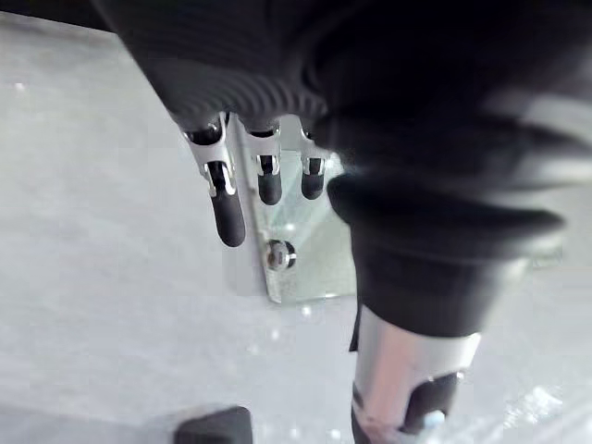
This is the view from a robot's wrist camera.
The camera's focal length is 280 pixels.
Please tell me whether point column 104, row 234 or point column 384, row 223 is farther from the camera. Format: JSON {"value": "point column 104, row 234"}
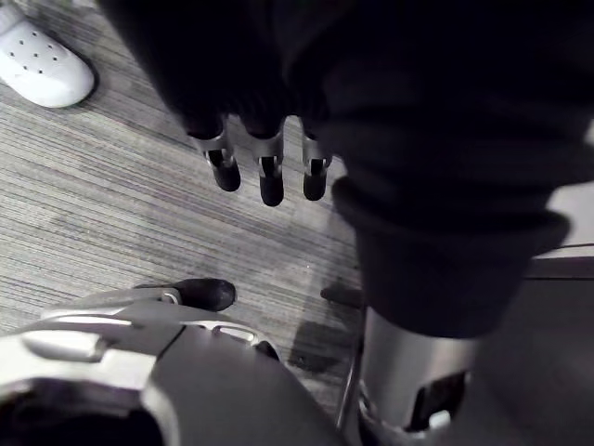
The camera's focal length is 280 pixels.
Please tell me whether point column 160, row 391 or point column 253, row 295 is farther from the camera. Format: JSON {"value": "point column 253, row 295"}
